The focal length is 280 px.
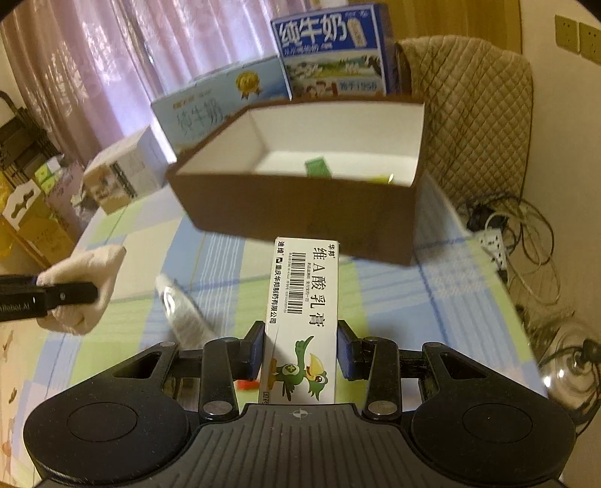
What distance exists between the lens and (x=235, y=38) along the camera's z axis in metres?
1.05

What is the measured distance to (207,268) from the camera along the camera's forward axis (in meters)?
0.39

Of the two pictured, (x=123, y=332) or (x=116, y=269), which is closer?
(x=116, y=269)

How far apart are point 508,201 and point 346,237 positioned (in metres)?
0.74

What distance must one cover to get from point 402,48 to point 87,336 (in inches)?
32.12

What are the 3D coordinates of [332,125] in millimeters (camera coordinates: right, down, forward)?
(57, -239, 460)

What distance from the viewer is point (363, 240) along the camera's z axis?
0.31 m

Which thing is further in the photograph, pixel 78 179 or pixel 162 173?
pixel 78 179

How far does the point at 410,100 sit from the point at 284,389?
432 millimetres

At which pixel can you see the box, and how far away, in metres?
(300,214), 0.314 metres

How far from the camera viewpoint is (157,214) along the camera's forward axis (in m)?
0.52

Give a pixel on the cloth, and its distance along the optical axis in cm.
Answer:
(103,265), 19.9 cm

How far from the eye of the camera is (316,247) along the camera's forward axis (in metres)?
0.15

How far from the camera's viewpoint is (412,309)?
0.28m

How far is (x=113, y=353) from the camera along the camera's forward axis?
0.32 meters

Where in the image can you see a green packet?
(317,167)

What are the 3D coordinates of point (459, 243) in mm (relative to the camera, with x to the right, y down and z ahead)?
(200, -20, 314)

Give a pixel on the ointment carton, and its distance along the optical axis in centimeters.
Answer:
(304, 300), 13.8 centimeters

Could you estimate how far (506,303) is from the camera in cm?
24.6

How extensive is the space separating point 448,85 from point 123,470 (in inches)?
29.48

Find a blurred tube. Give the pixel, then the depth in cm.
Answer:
(180, 312), 33.3 cm

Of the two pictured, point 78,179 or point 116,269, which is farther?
point 78,179
